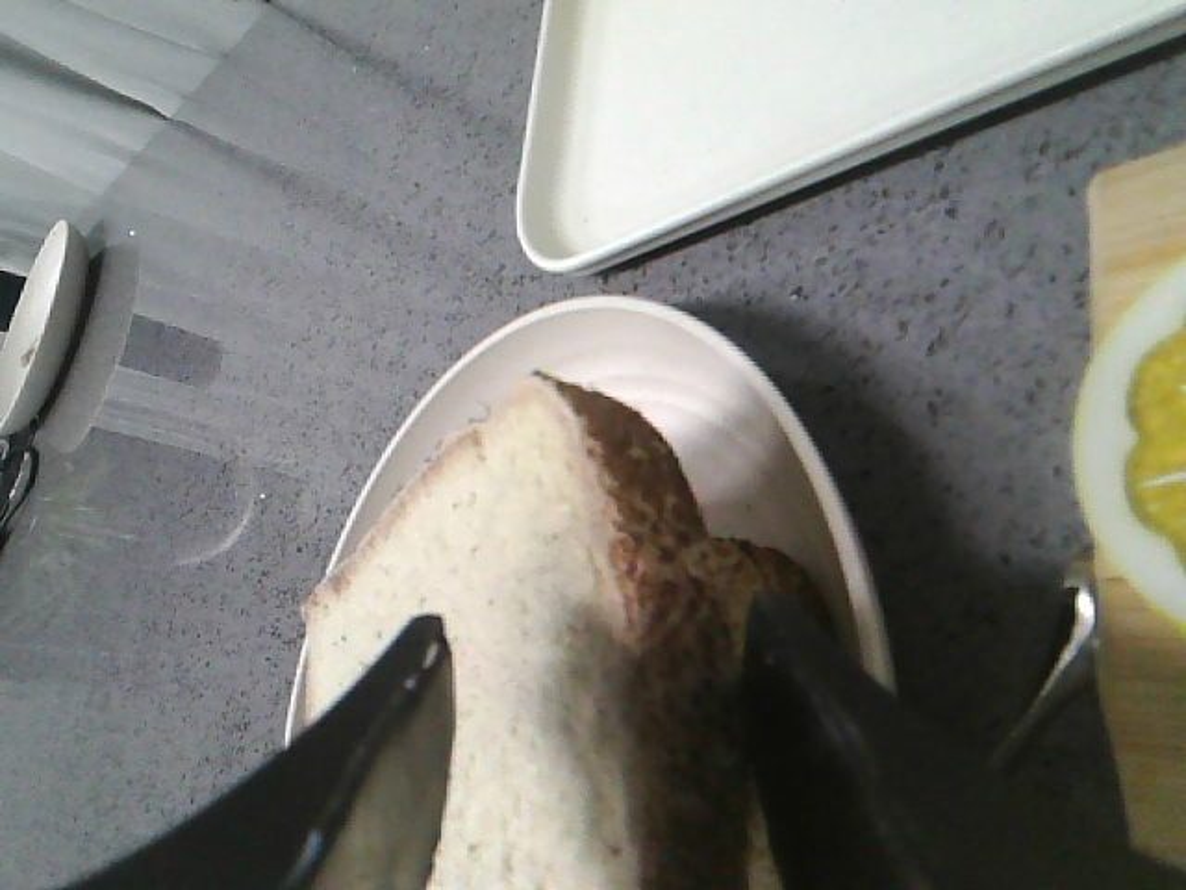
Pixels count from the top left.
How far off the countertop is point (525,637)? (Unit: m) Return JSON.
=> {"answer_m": 0.065}
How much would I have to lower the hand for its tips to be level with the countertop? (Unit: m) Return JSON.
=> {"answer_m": 0.067}
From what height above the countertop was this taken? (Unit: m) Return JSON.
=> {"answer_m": 0.151}
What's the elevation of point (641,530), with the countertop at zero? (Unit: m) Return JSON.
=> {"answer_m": 0.068}
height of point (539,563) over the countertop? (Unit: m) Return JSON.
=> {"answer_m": 0.067}
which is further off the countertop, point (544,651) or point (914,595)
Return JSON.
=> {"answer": "point (544,651)"}
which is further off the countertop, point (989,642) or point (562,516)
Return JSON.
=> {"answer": "point (562,516)"}
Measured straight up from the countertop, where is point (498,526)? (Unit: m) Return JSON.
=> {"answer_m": 0.065}
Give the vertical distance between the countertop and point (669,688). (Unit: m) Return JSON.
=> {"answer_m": 0.066}
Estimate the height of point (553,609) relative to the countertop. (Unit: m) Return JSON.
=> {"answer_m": 0.067}
